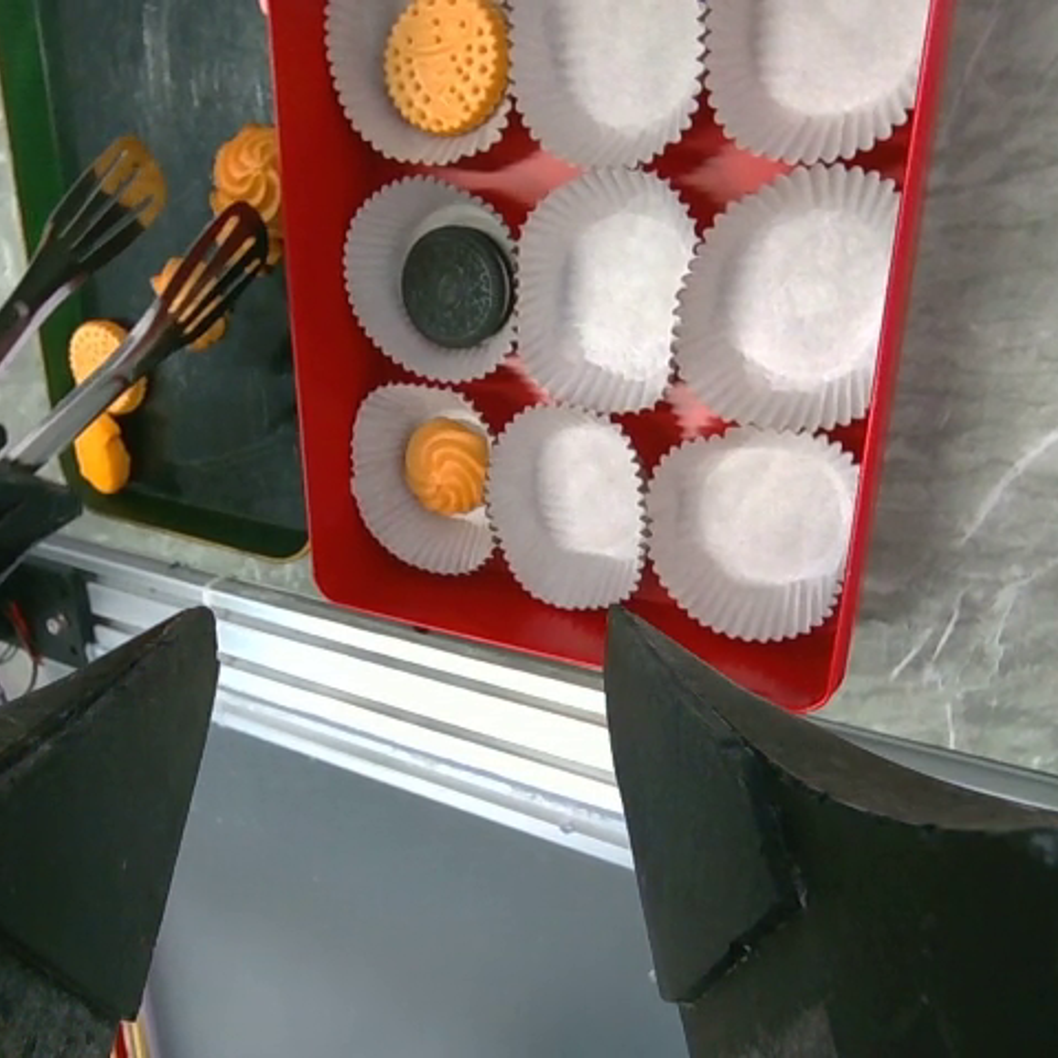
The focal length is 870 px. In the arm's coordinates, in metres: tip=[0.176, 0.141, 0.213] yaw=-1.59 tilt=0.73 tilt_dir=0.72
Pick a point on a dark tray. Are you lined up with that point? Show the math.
Dark tray: pixel (166, 71)
Going straight down, the gripper lands at: (714, 405)
Gap right in the image ~ -0.255 m
Gap up in the image ~ 0.124 m
Image right, in the arm's axes = (cos(yaw), sin(yaw)) = (cos(-1.59), sin(-1.59)) = (-0.019, -1.000)
Image up, in the arm's axes = (-sin(yaw), cos(yaw)) = (1.000, -0.019)
Move = gap right * image right + gap up * image up = -0.255 * (-0.019, -1.000) + 0.124 * (1.000, -0.019) = (0.129, 0.253) m
Target = tip + move = (0.176, 0.141) + (0.129, 0.253) = (0.305, 0.394) m
Distance to move = sqrt(0.129**2 + 0.253**2) = 0.284 m
Lined up (within 0.02 m)? 0.284 >= 0.02, so no
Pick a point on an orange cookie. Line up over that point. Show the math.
Orange cookie: pixel (446, 54)
Going straight down, the gripper lands at: (714, 405)
Gap right in the image ~ -0.103 m
Gap up in the image ~ 0.118 m
Image right, in the arm's axes = (cos(yaw), sin(yaw)) = (cos(-1.59), sin(-1.59)) = (-0.019, -1.000)
Image up, in the arm's axes = (-sin(yaw), cos(yaw)) = (1.000, -0.019)
Move = gap right * image right + gap up * image up = -0.103 * (-0.019, -1.000) + 0.118 * (1.000, -0.019) = (0.120, 0.101) m
Target = tip + move = (0.176, 0.141) + (0.120, 0.101) = (0.296, 0.242) m
Distance to move = sqrt(0.120**2 + 0.101**2) = 0.157 m
Already lined up (within 0.02 m)? 0.157 >= 0.02, so no
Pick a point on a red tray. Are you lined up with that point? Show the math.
Red tray: pixel (333, 170)
Going straight down, the gripper lands at: (714, 405)
Gap right in the image ~ -0.141 m
Gap up in the image ~ 0.079 m
Image right, in the arm's axes = (cos(yaw), sin(yaw)) = (cos(-1.59), sin(-1.59)) = (-0.019, -1.000)
Image up, in the arm's axes = (-sin(yaw), cos(yaw)) = (1.000, -0.019)
Move = gap right * image right + gap up * image up = -0.141 * (-0.019, -1.000) + 0.079 * (1.000, -0.019) = (0.082, 0.139) m
Target = tip + move = (0.176, 0.141) + (0.082, 0.139) = (0.258, 0.280) m
Distance to move = sqrt(0.082**2 + 0.139**2) = 0.161 m
Lined up (within 0.02 m)? 0.161 >= 0.02, so no
